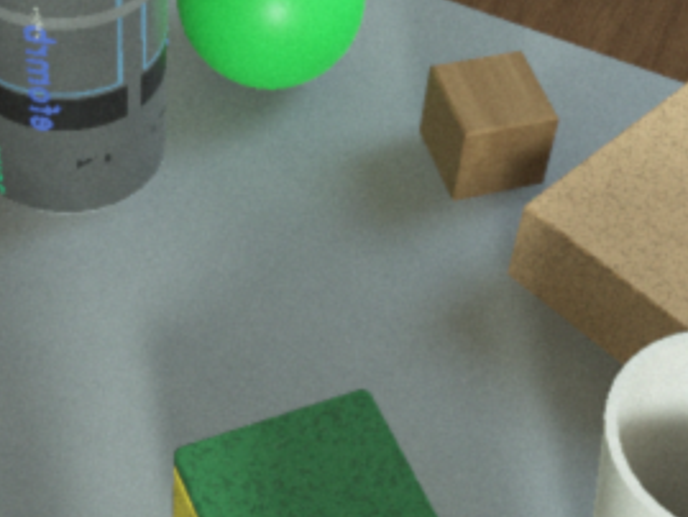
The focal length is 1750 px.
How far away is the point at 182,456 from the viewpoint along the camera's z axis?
49.3 cm

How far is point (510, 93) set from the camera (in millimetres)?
602

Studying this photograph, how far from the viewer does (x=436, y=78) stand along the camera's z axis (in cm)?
60.5

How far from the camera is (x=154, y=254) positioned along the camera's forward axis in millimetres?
588

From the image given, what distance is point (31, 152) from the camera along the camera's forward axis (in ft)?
1.866
